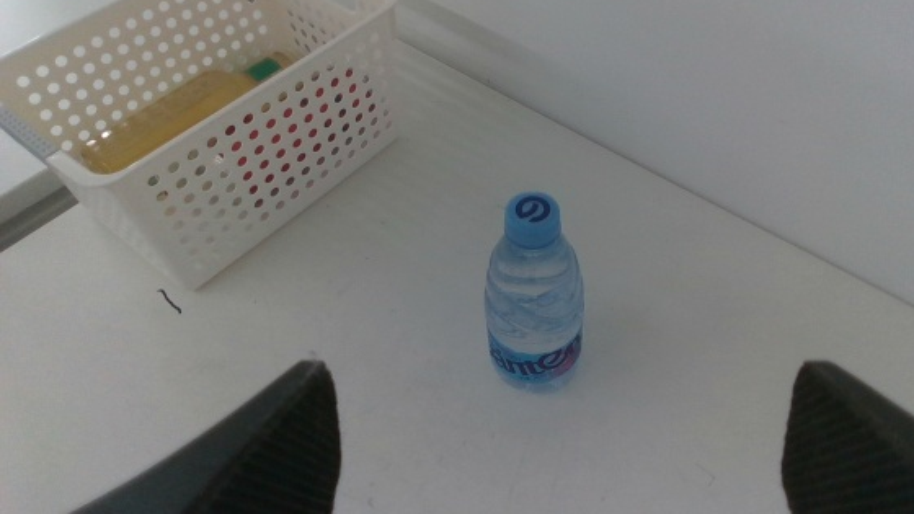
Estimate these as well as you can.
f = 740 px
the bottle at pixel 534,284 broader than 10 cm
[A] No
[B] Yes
[A]
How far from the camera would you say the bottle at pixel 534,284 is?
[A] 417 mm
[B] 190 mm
[A]
